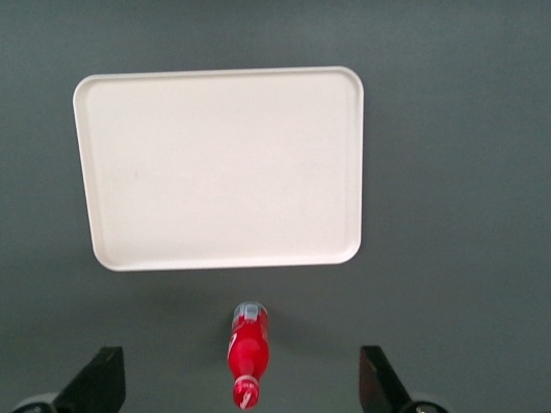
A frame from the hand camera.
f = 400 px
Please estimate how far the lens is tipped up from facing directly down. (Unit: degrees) 13
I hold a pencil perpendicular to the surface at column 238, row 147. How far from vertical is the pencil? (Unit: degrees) 0
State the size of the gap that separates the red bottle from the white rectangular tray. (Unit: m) 0.051
